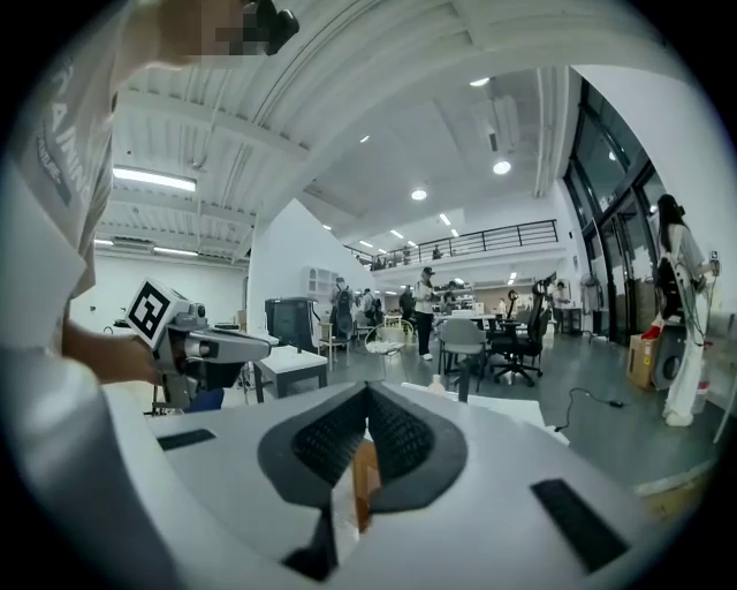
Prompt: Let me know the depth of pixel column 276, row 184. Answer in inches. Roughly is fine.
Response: 77 inches

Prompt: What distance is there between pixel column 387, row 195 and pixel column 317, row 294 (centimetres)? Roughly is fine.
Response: 492 centimetres

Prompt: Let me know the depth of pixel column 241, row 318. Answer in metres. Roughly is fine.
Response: 2.87 metres

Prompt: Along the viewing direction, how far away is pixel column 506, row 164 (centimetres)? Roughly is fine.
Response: 346 centimetres

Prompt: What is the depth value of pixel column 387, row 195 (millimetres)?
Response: 6279 millimetres

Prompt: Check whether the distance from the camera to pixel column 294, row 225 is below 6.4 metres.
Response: yes

